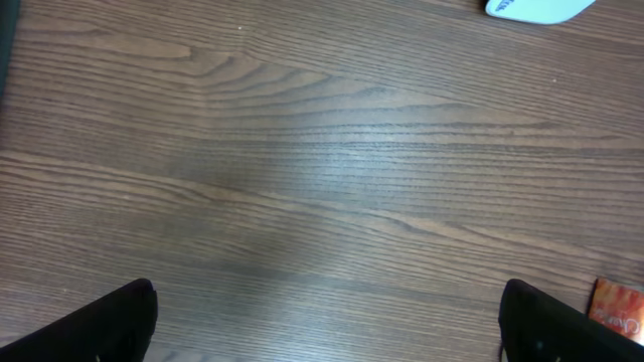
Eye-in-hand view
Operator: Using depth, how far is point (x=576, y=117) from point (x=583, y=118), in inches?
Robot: Around 0.3 inches.
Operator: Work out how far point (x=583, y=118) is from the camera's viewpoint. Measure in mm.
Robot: Depth: 337 millimetres.
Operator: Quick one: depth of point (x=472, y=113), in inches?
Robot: I'd estimate 12.8 inches.
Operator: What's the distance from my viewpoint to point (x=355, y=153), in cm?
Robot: It's 31.7 centimetres away.
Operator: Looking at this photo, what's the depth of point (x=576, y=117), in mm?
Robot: 336 millimetres, roughly.
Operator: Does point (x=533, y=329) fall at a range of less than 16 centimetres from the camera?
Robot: Yes
